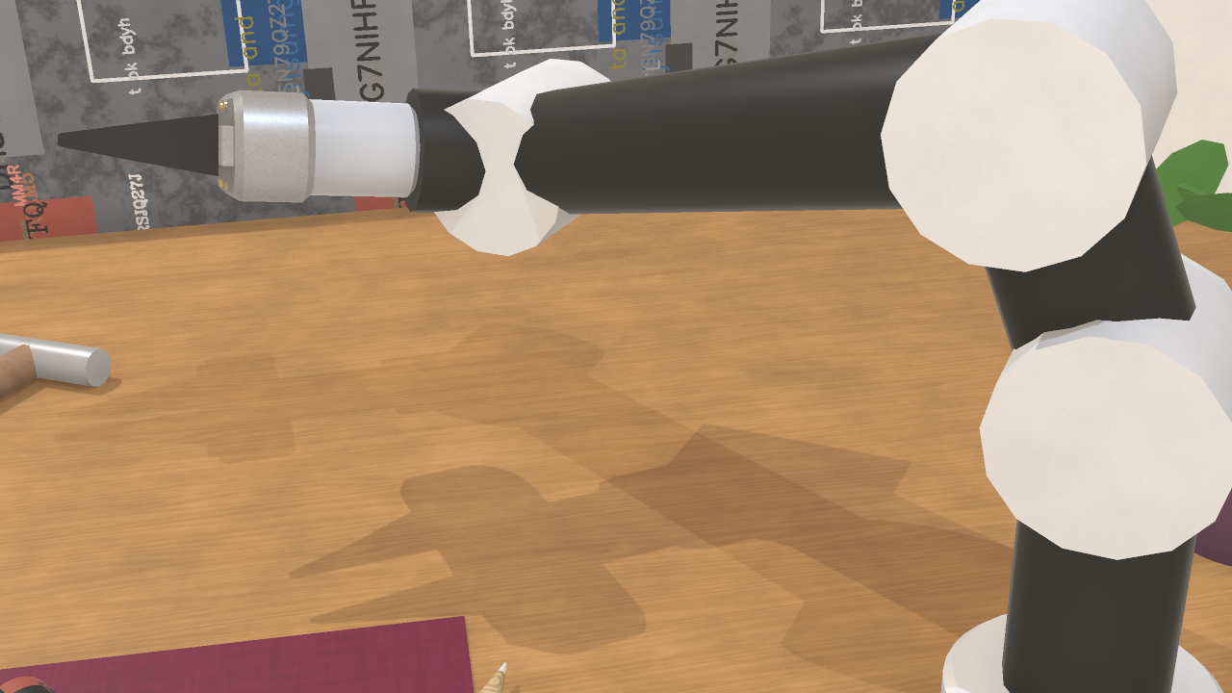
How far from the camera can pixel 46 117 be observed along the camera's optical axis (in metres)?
1.25

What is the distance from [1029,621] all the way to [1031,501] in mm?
73

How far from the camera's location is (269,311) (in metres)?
1.13

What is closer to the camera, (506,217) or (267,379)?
(506,217)

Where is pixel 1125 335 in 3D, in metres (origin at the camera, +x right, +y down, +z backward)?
(0.183, -0.004, -0.523)

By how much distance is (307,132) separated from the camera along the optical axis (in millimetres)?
740

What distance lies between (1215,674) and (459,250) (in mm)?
725

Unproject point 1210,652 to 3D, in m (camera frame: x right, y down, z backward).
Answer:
(0.289, 0.149, -0.710)

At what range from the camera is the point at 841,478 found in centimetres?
87.1

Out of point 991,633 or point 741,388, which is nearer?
point 991,633

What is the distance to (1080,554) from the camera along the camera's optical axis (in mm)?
575

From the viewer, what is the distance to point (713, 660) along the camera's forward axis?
713mm

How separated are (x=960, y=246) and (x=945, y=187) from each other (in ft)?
0.07

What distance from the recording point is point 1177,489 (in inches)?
20.93

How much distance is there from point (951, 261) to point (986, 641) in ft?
1.88

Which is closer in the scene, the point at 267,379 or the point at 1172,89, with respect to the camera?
the point at 1172,89

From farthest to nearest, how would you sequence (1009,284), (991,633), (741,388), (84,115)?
1. (84,115)
2. (741,388)
3. (991,633)
4. (1009,284)

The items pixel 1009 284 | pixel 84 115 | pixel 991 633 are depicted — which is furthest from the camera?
pixel 84 115

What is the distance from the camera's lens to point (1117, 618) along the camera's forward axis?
581 mm

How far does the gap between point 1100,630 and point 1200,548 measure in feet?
0.77

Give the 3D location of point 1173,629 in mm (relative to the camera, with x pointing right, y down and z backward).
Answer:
(227, 116, -595)

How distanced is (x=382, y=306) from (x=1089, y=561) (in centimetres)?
67.6

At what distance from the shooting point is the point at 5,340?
40.28 inches
